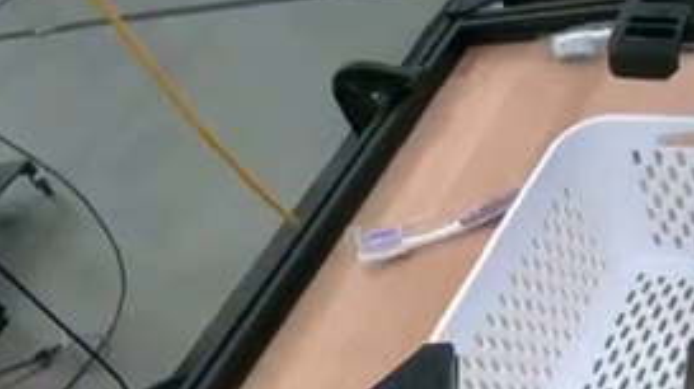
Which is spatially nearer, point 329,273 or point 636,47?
point 636,47

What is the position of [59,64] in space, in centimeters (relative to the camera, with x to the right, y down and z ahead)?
(-121.5, -55.6, 384.9)

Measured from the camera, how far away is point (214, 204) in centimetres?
236.8

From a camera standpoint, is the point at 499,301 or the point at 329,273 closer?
the point at 499,301

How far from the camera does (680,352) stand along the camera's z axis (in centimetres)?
34.2

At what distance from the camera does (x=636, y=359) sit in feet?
1.154

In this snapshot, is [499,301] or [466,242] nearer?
[499,301]

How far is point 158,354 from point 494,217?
5.326 feet

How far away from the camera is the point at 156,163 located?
2722mm

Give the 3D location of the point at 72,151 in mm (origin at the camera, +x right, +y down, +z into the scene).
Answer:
(-933, -146, 3075)

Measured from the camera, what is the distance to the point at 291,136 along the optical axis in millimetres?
2447

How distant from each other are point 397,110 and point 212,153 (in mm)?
2055

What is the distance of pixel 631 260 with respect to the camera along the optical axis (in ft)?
1.221

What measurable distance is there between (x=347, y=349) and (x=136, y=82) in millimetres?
2989

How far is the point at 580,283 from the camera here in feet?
1.214

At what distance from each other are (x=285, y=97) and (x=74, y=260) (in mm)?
770

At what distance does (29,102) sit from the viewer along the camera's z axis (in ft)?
11.960

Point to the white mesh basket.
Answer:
[598, 219]
